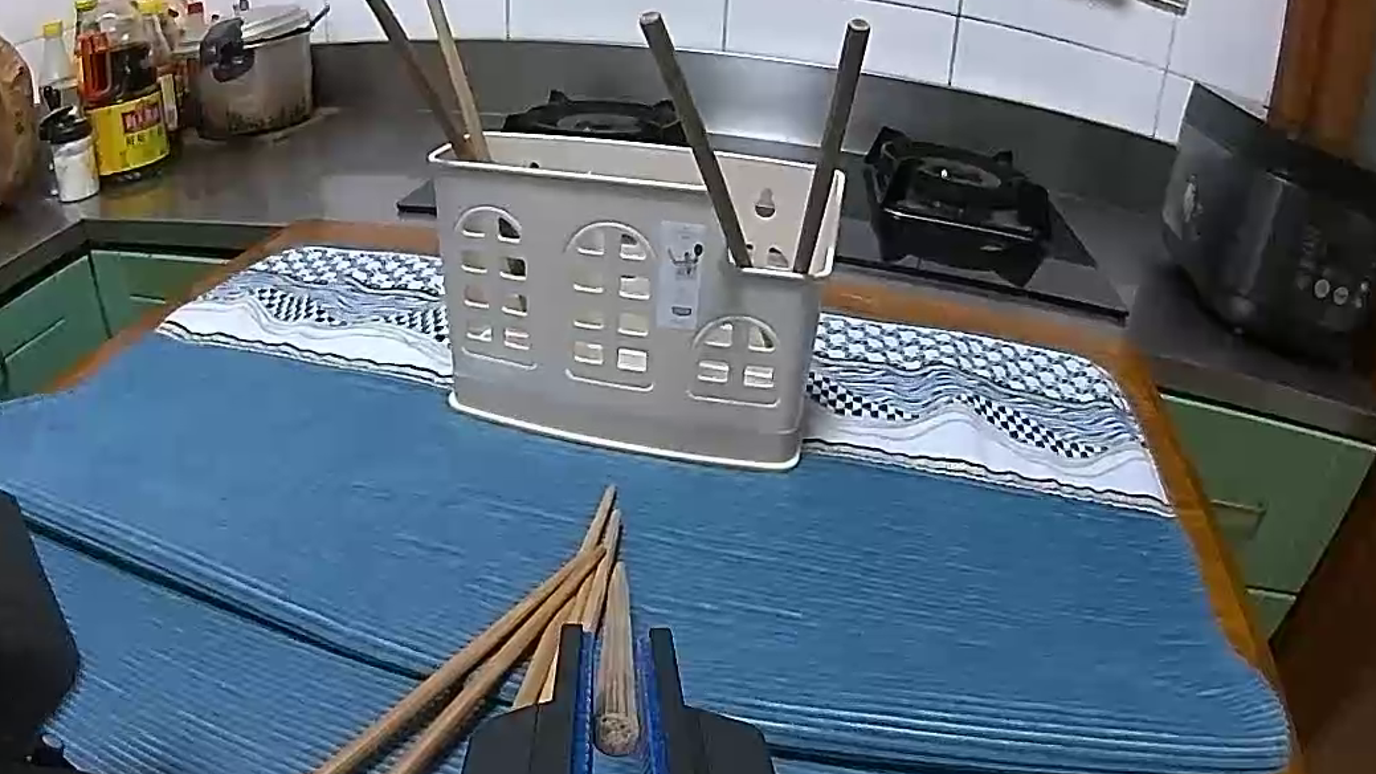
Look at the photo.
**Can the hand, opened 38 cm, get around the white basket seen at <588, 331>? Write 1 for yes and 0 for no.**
1

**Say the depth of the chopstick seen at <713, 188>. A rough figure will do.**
About 31 cm from the camera.

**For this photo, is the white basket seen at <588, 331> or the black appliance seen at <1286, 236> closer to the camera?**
Closer: the white basket

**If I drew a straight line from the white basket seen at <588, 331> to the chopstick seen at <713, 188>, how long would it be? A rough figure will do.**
Roughly 10 cm.

